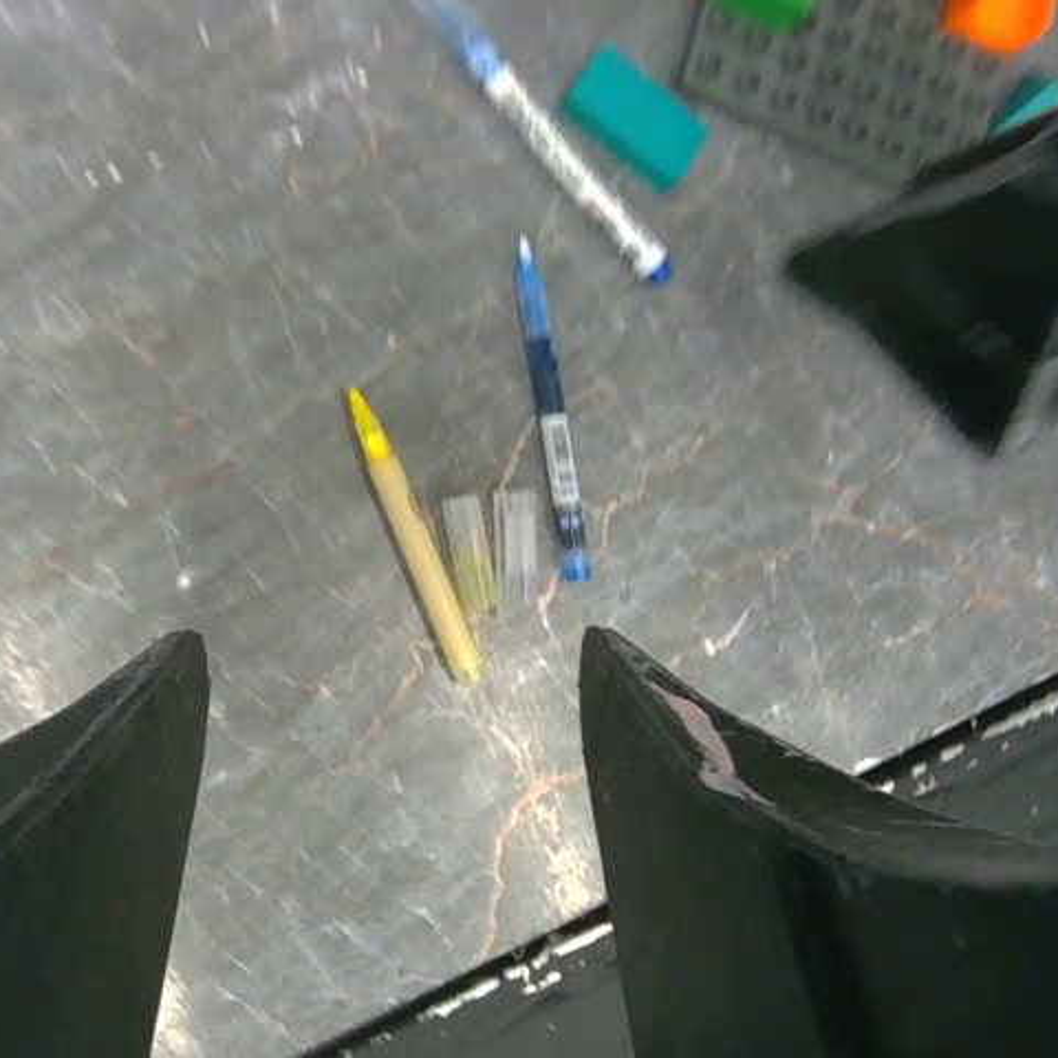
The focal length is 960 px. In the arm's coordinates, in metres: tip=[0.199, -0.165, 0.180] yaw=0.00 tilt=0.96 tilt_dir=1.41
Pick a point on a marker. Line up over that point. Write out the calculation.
Marker: pixel (508, 98)
Going straight down, the gripper lands at: (279, 620)
Error right in the picture ≈ 0.076 m
Error up in the picture ≈ 0.179 m
Picture right, in the arm's axes = (cos(yaw), sin(yaw)) = (cos(0.00), sin(0.00)) = (1.000, 0.000)
Picture up, in the arm's axes = (-sin(yaw), cos(yaw)) = (0.000, 1.000)
Move = error right × picture right + error up × picture up = 0.076 × (1.000, 0.000) + 0.179 × (0.000, 1.000) = (0.076, 0.179) m
Target = tip + move = (0.199, -0.165) + (0.076, 0.179) = (0.275, 0.014) m
Distance to move = √(0.076² + 0.179²) = 0.194 m
Lined up already (within 0.02 m)? 0.194 ≥ 0.02, so no
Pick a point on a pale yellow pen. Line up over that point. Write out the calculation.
Pale yellow pen: pixel (411, 530)
Going straight down, the gripper lands at: (279, 620)
Error right in the picture ≈ 0.041 m
Error up in the picture ≈ 0.029 m
Picture right, in the arm's axes = (cos(yaw), sin(yaw)) = (cos(0.00), sin(0.00)) = (1.000, 0.000)
Picture up, in the arm's axes = (-sin(yaw), cos(yaw)) = (0.000, 1.000)
Move = error right × picture right + error up × picture up = 0.041 × (1.000, 0.000) + 0.029 × (0.000, 1.000) = (0.041, 0.029) m
Target = tip + move = (0.199, -0.165) + (0.041, 0.029) = (0.240, -0.136) m
Distance to move = √(0.041² + 0.029²) = 0.050 m
Lined up already (within 0.02 m)? 0.050 ≥ 0.02, so no
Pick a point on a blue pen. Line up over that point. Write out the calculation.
Blue pen: pixel (547, 380)
Going straight down, the gripper lands at: (279, 620)
Error right in the picture ≈ 0.090 m
Error up in the picture ≈ 0.081 m
Picture right, in the arm's axes = (cos(yaw), sin(yaw)) = (cos(0.00), sin(0.00)) = (1.000, 0.000)
Picture up, in the arm's axes = (-sin(yaw), cos(yaw)) = (0.000, 1.000)
Move = error right × picture right + error up × picture up = 0.090 × (1.000, 0.000) + 0.081 × (0.000, 1.000) = (0.090, 0.081) m
Target = tip + move = (0.199, -0.165) + (0.090, 0.081) = (0.289, -0.084) m
Distance to move = √(0.090² + 0.081²) = 0.121 m
Lined up already (within 0.02 m)? 0.121 ≥ 0.02, so no
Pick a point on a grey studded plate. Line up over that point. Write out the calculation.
Grey studded plate: pixel (865, 87)
Going straight down, the gripper lands at: (279, 620)
Error right in the picture ≈ 0.215 m
Error up in the picture ≈ 0.197 m
Picture right, in the arm's axes = (cos(yaw), sin(yaw)) = (cos(0.00), sin(0.00)) = (1.000, 0.000)
Picture up, in the arm's axes = (-sin(yaw), cos(yaw)) = (0.000, 1.000)
Move = error right × picture right + error up × picture up = 0.215 × (1.000, 0.000) + 0.197 × (0.000, 1.000) = (0.215, 0.197) m
Target = tip + move = (0.199, -0.165) + (0.215, 0.197) = (0.414, 0.032) m
Distance to move = √(0.215² + 0.197²) = 0.292 m
Lined up already (within 0.02 m)? 0.292 ≥ 0.02, so no
